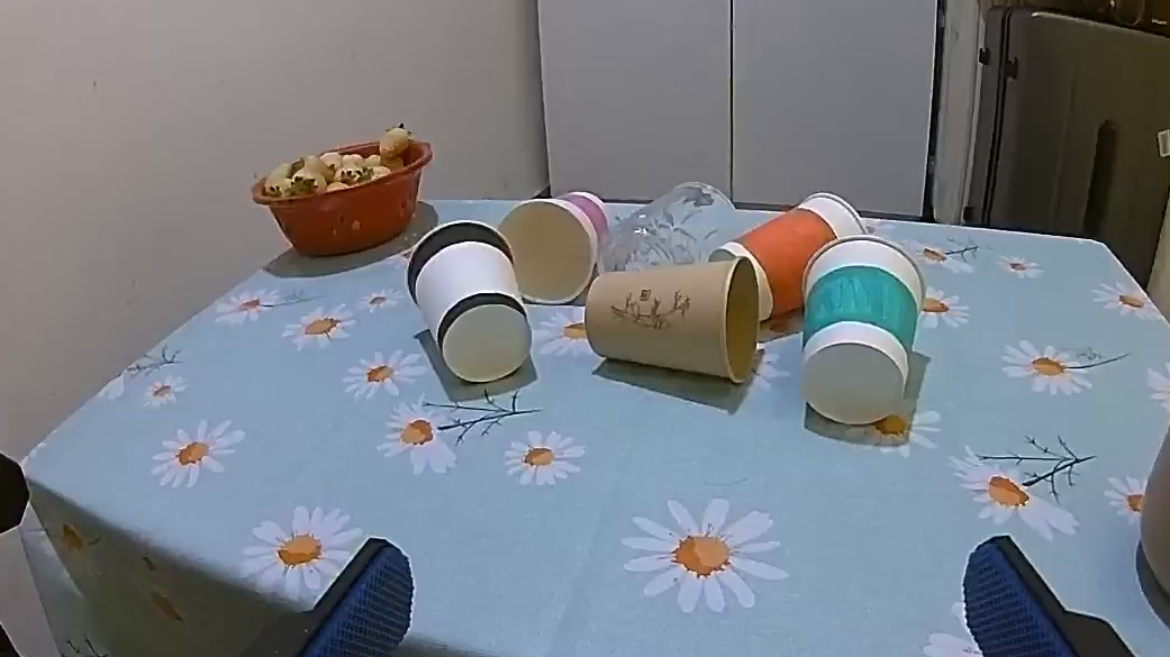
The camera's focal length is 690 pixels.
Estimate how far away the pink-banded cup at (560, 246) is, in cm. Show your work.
Actual size ≈ 7.3 cm
Edges: (546, 198), (575, 299)
Apparent size = √((575 − 546)² + (299 − 198)²) = 105 px
Depth = focal length × actual size ÷ apparent size = 690 × 7.3 ÷ 105 = 48.0 cm
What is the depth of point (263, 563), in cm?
26.8
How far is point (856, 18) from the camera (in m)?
1.488
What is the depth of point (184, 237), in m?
0.721
